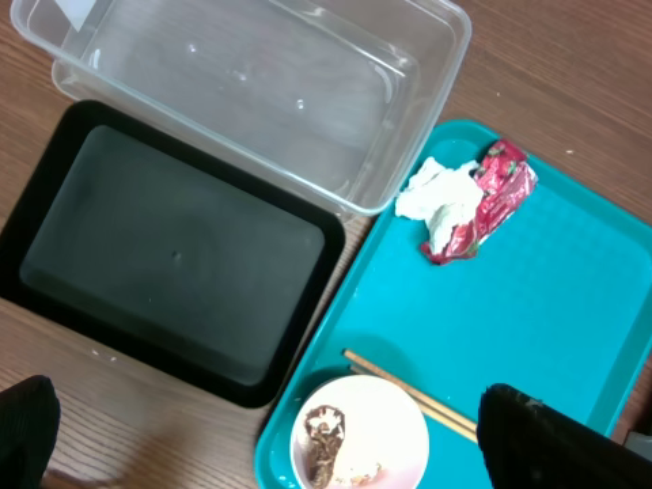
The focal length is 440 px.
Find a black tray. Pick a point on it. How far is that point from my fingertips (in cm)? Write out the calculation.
Where the fingertips would meet: at (265, 402), depth ≈ 9.5 cm
Black tray: at (165, 253), depth ≈ 41.3 cm
Ahead = object depth - fingertip depth = 41.3 - 9.5 = 31.8 cm
Right of the fingertips ≈ -9.7 cm
Down from the fingertips ≈ -2.7 cm
Distance = √(ahead² + right² + down²) = √(31.8² + (-9.7)² + (-2.7)²) = 33.4 cm
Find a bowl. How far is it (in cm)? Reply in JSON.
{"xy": [385, 423], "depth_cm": 40.0}
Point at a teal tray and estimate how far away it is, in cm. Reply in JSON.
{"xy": [535, 317], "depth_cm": 44.2}
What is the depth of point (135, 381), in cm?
40.5
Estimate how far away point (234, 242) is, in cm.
42.0
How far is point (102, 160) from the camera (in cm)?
41.2
